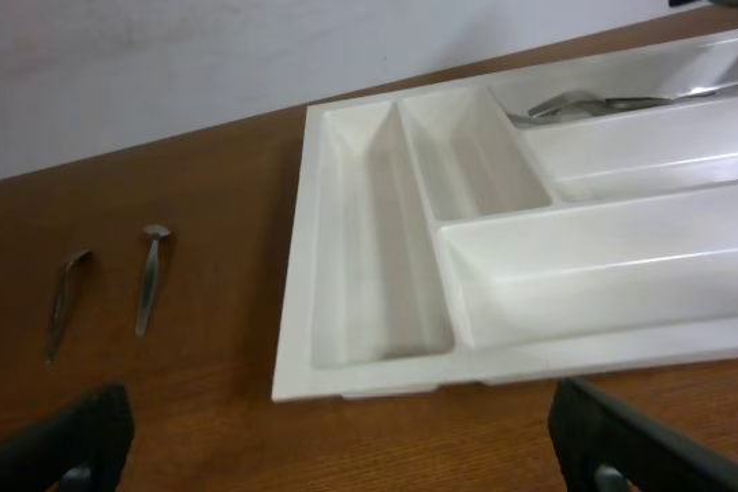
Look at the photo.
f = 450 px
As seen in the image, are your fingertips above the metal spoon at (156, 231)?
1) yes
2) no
2)
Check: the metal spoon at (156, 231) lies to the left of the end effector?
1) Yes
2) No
1)
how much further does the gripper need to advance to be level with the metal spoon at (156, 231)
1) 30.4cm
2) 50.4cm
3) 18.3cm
1)
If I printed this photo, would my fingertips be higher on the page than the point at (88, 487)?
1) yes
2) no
1)
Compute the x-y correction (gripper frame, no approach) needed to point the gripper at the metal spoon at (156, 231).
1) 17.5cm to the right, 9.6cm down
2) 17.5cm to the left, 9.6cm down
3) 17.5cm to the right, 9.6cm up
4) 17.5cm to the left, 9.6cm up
2)
